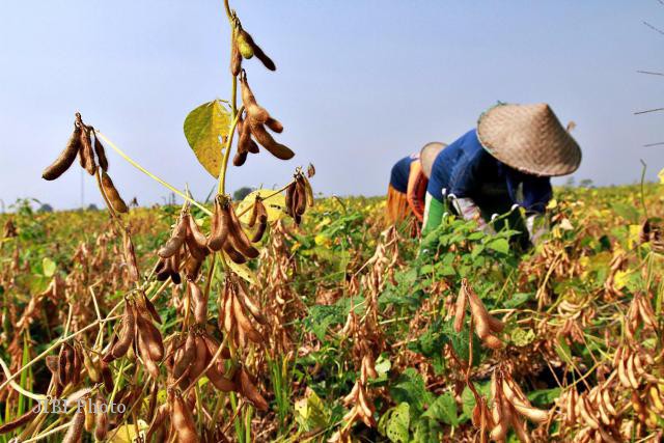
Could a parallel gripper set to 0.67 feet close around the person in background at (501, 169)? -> no
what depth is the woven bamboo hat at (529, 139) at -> approx. 9.4 feet
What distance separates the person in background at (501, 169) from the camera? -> approx. 9.9 feet
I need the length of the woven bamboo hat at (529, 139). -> approx. 1.3 feet
